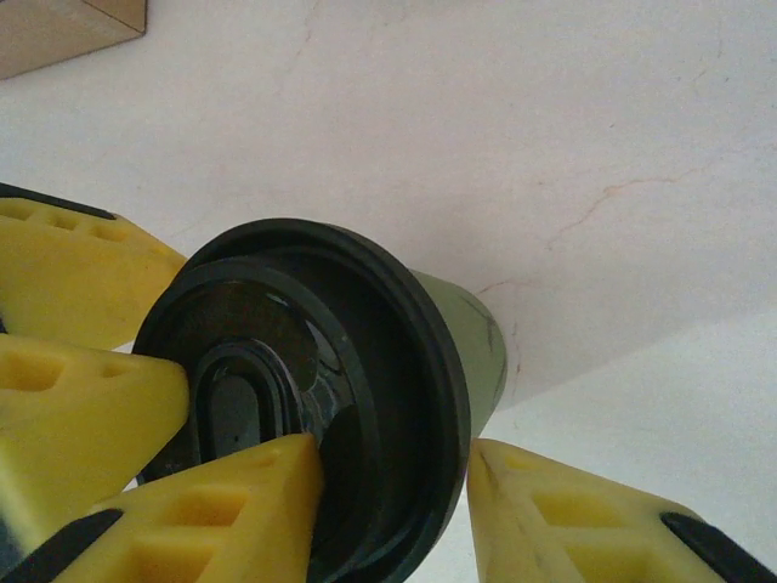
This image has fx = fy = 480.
[INFO] the black lid at <298, 328> lateral side: left
[INFO] the black lid at <298, 328> up/down from approach axis (gripper frame): up by 25 mm
